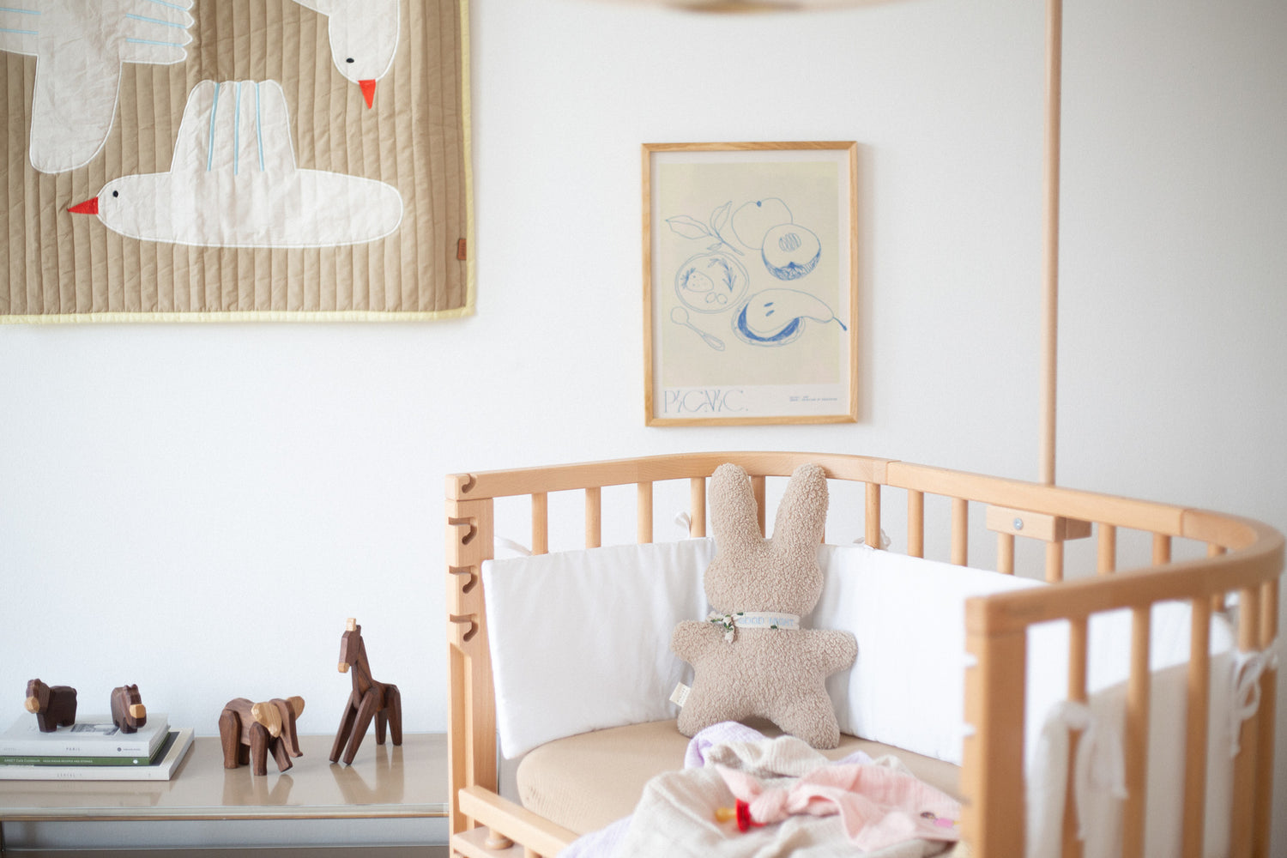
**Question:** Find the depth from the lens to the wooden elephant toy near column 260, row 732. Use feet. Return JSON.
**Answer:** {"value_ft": 7.7}

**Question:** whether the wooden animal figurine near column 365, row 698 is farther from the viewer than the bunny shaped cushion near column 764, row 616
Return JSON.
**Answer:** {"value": true}

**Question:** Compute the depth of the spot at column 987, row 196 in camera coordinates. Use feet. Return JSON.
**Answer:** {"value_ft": 8.3}

